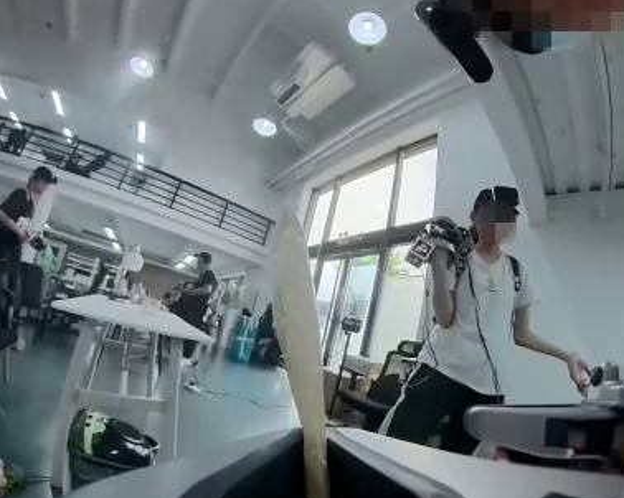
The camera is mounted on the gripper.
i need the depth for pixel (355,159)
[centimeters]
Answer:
496.0 cm
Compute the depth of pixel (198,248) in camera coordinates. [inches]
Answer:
240.3 in
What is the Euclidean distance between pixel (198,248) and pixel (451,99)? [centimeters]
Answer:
607.9 cm
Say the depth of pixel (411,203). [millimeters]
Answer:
3790 mm
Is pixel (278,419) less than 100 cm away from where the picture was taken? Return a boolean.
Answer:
False
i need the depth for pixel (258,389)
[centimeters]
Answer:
265.7 cm
